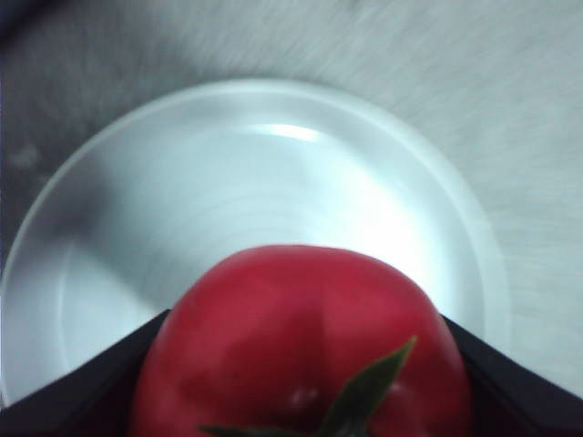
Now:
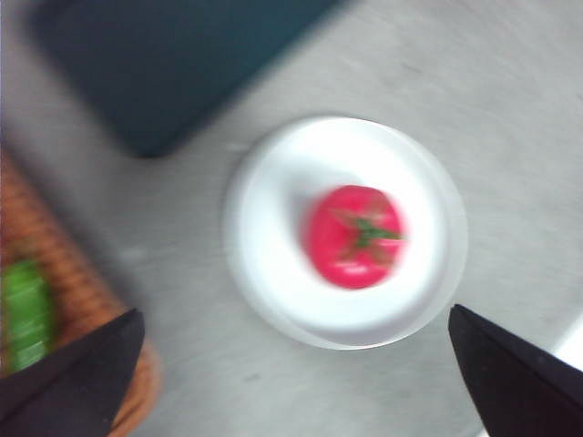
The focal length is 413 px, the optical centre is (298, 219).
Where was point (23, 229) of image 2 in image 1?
out of view
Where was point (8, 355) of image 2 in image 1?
out of view
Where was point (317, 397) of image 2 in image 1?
out of view
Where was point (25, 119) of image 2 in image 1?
out of view
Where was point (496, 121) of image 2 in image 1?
[561, 66]
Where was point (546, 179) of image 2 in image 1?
out of view
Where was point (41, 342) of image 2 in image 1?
out of view
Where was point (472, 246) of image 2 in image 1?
[508, 316]
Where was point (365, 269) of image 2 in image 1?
out of view
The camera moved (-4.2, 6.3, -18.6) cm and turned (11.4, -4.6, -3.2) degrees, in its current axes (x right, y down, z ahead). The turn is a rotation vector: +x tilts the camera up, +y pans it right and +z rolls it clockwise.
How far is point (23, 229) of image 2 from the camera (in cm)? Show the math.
Same point in image 1: out of view, so can't triangulate
Depth ≈ 27.0 cm
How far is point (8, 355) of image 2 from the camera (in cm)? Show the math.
Same point in image 1: out of view, so can't triangulate
Depth ≈ 28.5 cm
